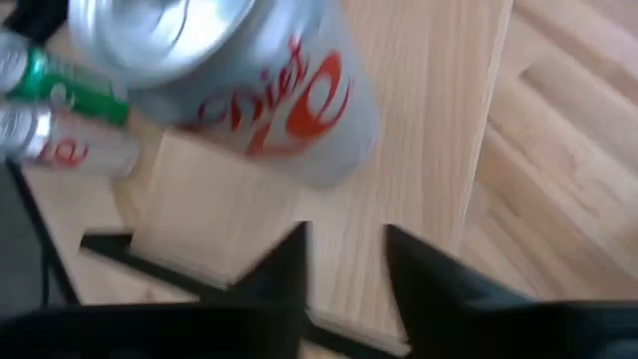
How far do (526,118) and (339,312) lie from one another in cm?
24.7

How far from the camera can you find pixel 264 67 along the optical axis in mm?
74

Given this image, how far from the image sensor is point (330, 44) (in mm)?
89

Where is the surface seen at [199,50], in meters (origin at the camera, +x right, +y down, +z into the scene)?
(-0.026, -0.027, 0.066)

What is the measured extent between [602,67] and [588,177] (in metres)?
0.10

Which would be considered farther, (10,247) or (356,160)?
(10,247)

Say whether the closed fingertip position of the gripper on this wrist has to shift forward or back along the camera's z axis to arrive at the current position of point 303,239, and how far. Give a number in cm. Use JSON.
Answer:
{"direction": "back", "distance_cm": 2.0}

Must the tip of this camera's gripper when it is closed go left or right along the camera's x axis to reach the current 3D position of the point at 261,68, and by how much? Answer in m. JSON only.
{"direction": "left", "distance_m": 0.025}

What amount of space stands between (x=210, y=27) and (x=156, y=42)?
14 millimetres

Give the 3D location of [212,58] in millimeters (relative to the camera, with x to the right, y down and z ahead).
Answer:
(-23, -25, 67)

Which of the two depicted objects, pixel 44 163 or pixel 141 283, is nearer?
pixel 44 163

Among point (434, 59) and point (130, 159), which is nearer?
point (434, 59)

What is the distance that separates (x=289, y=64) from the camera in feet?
0.25

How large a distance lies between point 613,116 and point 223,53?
33.7 cm

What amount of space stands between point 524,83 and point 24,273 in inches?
25.47

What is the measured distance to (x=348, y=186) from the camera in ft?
0.59

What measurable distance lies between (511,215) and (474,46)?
0.569 ft

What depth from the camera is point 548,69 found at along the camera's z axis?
291 millimetres

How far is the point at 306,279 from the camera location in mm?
91

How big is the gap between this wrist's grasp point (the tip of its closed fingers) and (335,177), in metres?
0.06

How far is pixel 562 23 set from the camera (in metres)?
0.29

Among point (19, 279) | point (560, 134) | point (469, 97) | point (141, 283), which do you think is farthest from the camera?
point (19, 279)

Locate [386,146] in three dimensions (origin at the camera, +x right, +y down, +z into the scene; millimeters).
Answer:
(33, -18, 176)

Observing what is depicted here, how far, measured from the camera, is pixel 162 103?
0.246 feet

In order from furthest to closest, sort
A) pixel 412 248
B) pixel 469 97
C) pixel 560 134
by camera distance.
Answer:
pixel 560 134 → pixel 469 97 → pixel 412 248

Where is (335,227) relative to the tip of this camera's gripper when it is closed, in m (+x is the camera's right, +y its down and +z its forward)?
(-0.005, 0.008, 0.068)

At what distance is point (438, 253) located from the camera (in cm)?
7.9
